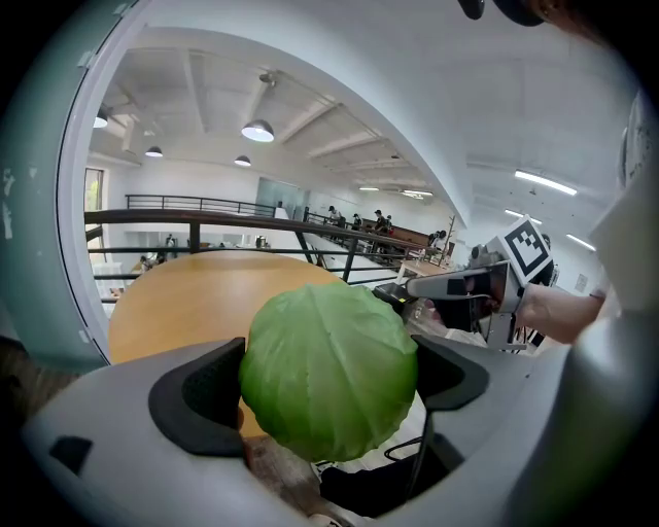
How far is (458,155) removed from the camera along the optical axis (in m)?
2.578

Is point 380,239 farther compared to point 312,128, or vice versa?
point 312,128

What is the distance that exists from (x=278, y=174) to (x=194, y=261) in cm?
716.6

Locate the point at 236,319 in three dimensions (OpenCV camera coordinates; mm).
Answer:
(-277, 175, 406)

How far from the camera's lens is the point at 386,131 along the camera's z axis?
139.7cm

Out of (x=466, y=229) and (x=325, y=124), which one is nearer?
(x=325, y=124)

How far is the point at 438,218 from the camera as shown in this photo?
5.709m

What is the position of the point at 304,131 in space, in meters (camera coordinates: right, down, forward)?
(-0.891, -4.661, 4.552)

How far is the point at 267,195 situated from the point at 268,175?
0.910 metres

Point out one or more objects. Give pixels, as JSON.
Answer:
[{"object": "cabbage", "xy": [330, 371]}]

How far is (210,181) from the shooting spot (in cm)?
497.4

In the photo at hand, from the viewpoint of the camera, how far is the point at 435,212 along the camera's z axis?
18.956ft

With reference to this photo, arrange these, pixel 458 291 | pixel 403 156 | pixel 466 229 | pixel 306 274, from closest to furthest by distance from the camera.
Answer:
pixel 458 291, pixel 306 274, pixel 403 156, pixel 466 229

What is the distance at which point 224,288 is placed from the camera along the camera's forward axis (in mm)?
533

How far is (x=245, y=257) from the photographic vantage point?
880 mm

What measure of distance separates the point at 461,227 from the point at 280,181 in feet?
26.576

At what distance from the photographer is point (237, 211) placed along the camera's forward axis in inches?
239.92

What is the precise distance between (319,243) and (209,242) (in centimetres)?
440.8
